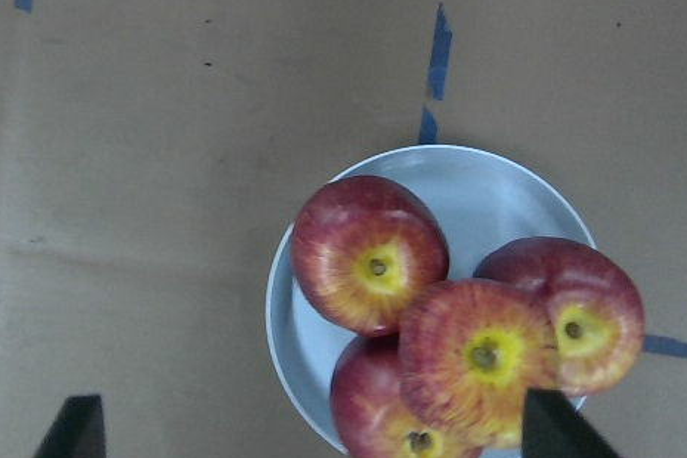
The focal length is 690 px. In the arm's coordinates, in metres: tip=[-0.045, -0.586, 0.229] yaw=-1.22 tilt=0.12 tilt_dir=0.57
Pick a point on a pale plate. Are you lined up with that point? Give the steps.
Pale plate: at (486, 203)
Where the gripper would land: (296, 287)
Offset right in the picture: about 0.105 m
Offset up in the picture: about 0.036 m
Picture right, in the arm's axes = (cos(yaw), sin(yaw)) = (cos(-1.22), sin(-1.22)) = (0.344, -0.939)
Picture up, in the arm's axes = (-sin(yaw), cos(yaw)) = (0.939, 0.344)
Move = offset right * picture right + offset up * picture up = 0.105 * (0.344, -0.939) + 0.036 * (0.939, 0.344) = (0.070, -0.086) m
Goal = tip + move = (-0.045, -0.586) + (0.070, -0.086) = (0.025, -0.672) m
Length of the move = sqrt(0.070^2 + (-0.086)^2) = 0.111 m
Lined up (within 0.02 m)? 0.111 >= 0.02, so no
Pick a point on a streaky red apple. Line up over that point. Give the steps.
Streaky red apple: at (368, 244)
Where the gripper would land: (296, 287)
Offset right in the picture: about 0.033 m
Offset up in the picture: about 0.022 m
Picture right, in the arm's axes = (cos(yaw), sin(yaw)) = (cos(-1.22), sin(-1.22)) = (0.344, -0.939)
Picture up, in the arm's axes = (-sin(yaw), cos(yaw)) = (0.939, 0.344)
Move = offset right * picture right + offset up * picture up = 0.033 * (0.344, -0.939) + 0.022 * (0.939, 0.344) = (0.032, -0.023) m
Goal = tip + move = (-0.045, -0.586) + (0.032, -0.023) = (-0.013, -0.609) m
Length of the move = sqrt(0.032^2 + (-0.023)^2) = 0.039 m
Lined up to begin with (within 0.02 m)? 0.039 >= 0.02, so no
